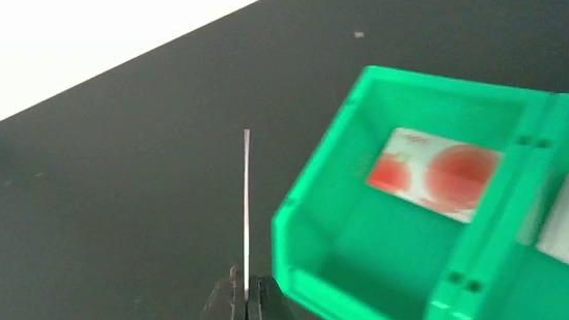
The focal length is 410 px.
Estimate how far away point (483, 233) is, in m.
0.21
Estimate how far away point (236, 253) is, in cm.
38.1
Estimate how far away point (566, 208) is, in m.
0.26
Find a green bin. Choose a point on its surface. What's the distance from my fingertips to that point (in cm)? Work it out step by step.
Where the fingertips would meet: pixel (245, 297), depth ~ 9.6 cm
Green bin: pixel (368, 259), depth ~ 31.3 cm
Ahead = object depth - fingertip depth = 31.3 - 9.6 = 21.7 cm
Right of the fingertips ~ 10.1 cm
Down from the fingertips ~ 4.6 cm
Distance = sqrt(ahead**2 + right**2 + down**2) = sqrt(21.7**2 + 10.1**2 + 4.6**2) = 24.4 cm
